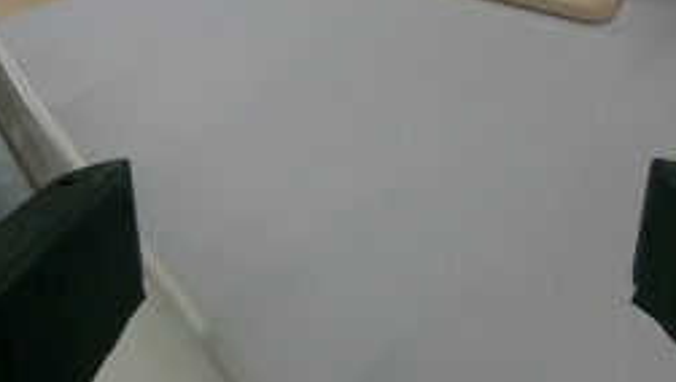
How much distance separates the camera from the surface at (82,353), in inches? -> About 3.1 inches
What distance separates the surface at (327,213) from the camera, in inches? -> About 10.1 inches
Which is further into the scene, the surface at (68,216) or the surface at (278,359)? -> The surface at (278,359)
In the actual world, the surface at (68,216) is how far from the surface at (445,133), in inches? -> About 9.2 inches
